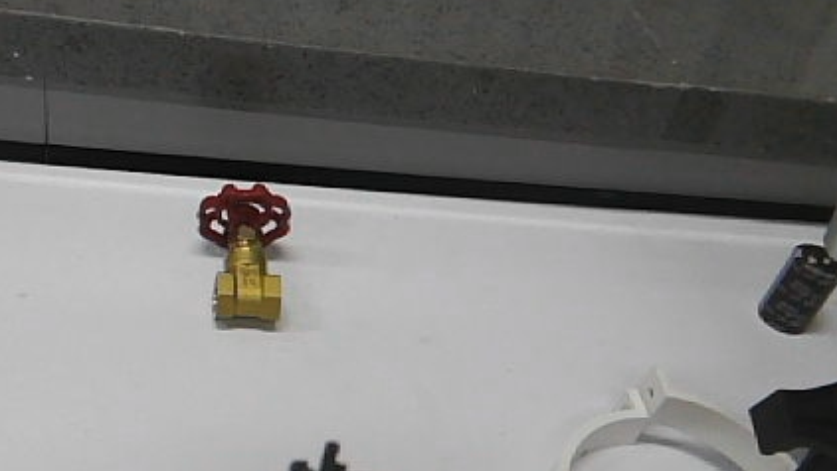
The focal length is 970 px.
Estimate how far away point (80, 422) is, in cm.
44.6
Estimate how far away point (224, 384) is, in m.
0.479
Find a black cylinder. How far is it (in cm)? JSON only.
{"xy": [798, 283], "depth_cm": 56.0}
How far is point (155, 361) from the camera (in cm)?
48.2
